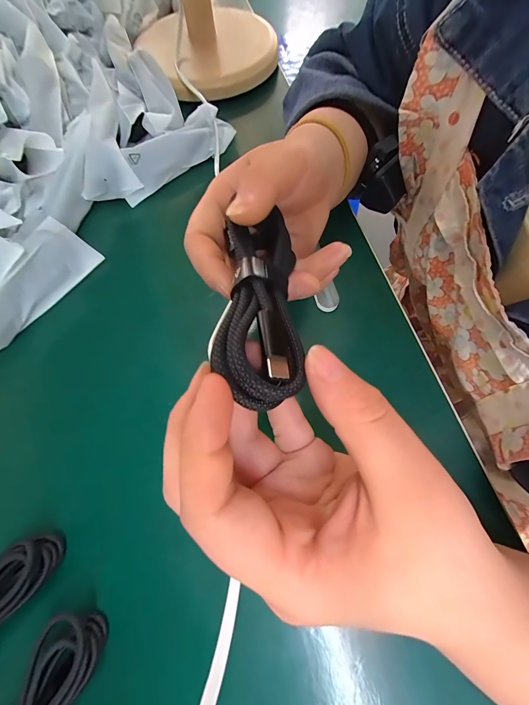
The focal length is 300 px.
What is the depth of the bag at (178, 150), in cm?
31.6
